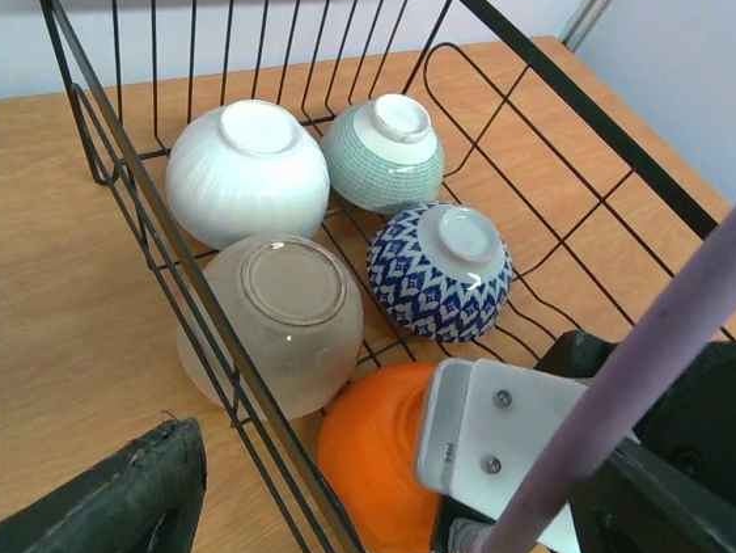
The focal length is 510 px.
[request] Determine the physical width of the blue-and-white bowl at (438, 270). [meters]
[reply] 0.105 m
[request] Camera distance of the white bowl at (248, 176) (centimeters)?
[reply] 32.5 cm
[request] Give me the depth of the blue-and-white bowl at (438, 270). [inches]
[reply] 13.7 in
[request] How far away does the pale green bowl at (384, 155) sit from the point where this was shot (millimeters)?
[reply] 398 mm
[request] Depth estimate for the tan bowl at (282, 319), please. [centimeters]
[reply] 26.6 cm
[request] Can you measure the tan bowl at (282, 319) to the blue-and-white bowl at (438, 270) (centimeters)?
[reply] 12.4 cm
